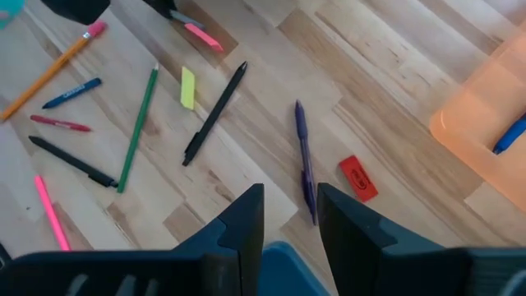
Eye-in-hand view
Q: As seen in the frame, should the blue pen @ (94, 82) be carried up or down to reach the black pen @ (200, 136)?
(A) down (B) up
A: A
Q: For reaching the green pencil @ (143, 112), does the red eraser @ (362, 185) go up or down in the picture?
(A) up (B) down
A: A
Q: When the blue pen @ (94, 82) is moved to the red eraser @ (362, 185), does it go right or left in the photo?
(A) right (B) left
A: A
Q: In this photo, is the gripper on the left or the right side of the black pen @ (200, 136)?
(A) right (B) left
A: A
